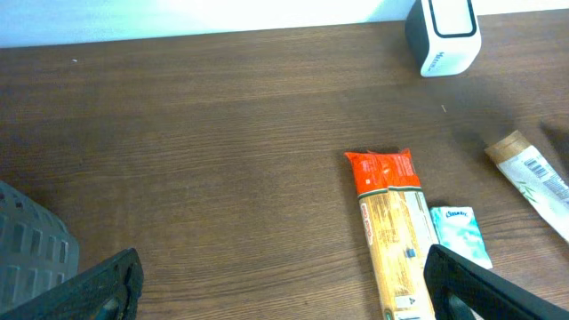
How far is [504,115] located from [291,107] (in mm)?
350

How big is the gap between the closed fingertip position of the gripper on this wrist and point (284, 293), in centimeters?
26.6

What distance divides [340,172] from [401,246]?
0.405 ft

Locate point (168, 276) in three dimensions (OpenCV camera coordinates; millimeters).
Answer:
(-136, 134, 332)

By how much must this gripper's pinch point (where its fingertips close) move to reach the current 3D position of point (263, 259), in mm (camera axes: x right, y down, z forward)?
(-26, 85, 252)

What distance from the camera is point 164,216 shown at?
361 millimetres

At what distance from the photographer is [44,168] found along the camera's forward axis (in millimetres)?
377

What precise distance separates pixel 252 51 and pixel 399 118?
0.874ft

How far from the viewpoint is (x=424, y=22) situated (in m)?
0.448

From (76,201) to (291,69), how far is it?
36.0 cm

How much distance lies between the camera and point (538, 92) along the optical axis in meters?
0.493

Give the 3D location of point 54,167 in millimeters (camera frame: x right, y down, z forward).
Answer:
(-307, 9, 379)

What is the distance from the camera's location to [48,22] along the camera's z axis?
44.0 cm

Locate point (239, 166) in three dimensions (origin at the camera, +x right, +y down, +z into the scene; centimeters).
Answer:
(-6.4, 0.8, 39.7)

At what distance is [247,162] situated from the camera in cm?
40.1

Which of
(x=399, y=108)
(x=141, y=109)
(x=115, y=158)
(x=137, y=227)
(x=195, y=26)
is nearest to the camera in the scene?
(x=137, y=227)

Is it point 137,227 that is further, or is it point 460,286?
point 137,227

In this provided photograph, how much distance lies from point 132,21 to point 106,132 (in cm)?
19.3

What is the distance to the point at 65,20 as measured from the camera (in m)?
0.440

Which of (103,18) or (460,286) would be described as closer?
(460,286)

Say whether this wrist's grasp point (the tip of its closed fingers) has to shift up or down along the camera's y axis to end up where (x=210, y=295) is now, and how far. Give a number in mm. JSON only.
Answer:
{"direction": "down", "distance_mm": 119}

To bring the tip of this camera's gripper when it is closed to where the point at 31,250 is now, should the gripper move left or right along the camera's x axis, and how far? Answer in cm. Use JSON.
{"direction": "left", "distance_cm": 21.9}

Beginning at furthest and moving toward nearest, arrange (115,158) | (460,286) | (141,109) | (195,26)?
(195,26)
(141,109)
(115,158)
(460,286)

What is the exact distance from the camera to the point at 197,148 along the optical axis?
40.5cm

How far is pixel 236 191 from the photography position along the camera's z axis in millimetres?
382

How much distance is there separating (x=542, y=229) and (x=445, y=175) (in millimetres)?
141

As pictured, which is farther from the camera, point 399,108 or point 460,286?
point 399,108
